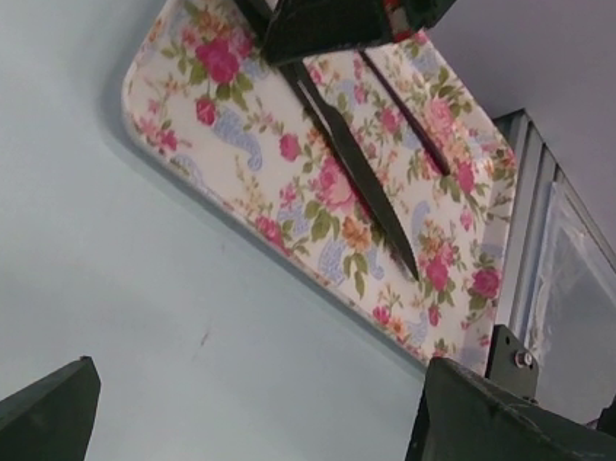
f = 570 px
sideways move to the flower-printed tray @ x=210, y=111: 1.0 inches left
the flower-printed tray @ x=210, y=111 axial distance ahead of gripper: 6.6 inches
